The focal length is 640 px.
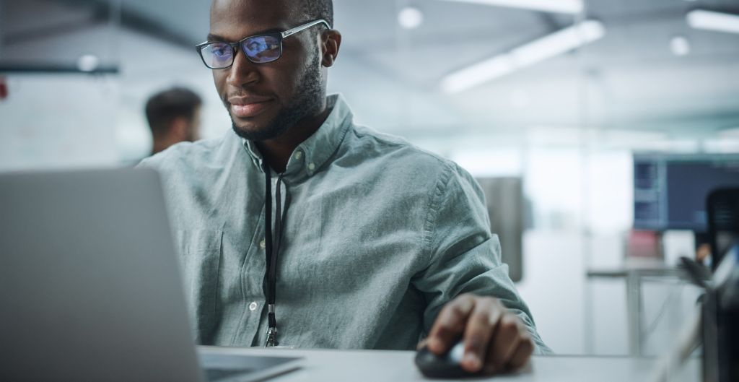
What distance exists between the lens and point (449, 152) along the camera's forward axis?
368 centimetres

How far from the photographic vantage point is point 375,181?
127 cm

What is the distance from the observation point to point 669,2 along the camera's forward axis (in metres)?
3.49

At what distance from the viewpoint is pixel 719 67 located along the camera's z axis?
3.47 meters

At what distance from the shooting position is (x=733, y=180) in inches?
124

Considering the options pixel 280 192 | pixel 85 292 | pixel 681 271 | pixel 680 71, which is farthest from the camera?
pixel 680 71

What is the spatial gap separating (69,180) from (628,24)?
3.58m

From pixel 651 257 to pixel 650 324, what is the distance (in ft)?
9.19

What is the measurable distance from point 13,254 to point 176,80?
3534 millimetres

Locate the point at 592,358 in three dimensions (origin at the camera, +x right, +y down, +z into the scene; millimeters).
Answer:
(264, 198, 761)

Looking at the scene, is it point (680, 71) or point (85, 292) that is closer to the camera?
point (85, 292)

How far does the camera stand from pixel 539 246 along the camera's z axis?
12.4 feet

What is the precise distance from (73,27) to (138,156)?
33.6 inches

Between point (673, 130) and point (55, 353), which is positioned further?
point (673, 130)

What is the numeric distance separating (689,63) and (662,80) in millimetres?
158

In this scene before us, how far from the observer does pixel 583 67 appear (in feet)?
11.9

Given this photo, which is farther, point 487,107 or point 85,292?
point 487,107

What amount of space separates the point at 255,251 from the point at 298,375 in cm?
57

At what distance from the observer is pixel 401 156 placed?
1.31 m

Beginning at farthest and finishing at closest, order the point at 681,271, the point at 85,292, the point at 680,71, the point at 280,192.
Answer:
the point at 680,71 > the point at 280,192 > the point at 681,271 > the point at 85,292

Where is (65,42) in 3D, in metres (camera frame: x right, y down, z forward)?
(-1.81, -0.88, 3.82)

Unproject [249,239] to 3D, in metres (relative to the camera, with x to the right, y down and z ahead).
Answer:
(-0.23, 0.09, 1.25)

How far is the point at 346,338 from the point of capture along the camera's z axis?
1156 millimetres
